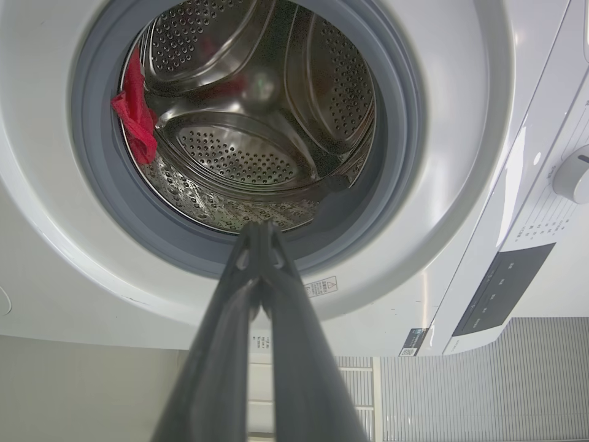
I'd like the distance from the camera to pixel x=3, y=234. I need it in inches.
Pixel x=3, y=234 has a depth from the camera of 12.6 in.
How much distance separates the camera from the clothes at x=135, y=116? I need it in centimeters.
In this image, the depth of the clothes at x=135, y=116 is roughly 34.7 cm.
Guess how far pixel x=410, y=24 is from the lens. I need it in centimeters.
Looking through the camera, pixel x=410, y=24 is about 24.8 cm away.
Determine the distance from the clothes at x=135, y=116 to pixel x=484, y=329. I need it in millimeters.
The segment joining the clothes at x=135, y=116 and pixel x=484, y=329 has a length of 553 mm.
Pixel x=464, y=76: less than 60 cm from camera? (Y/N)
Y.
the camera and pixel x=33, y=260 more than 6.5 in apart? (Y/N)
Y.
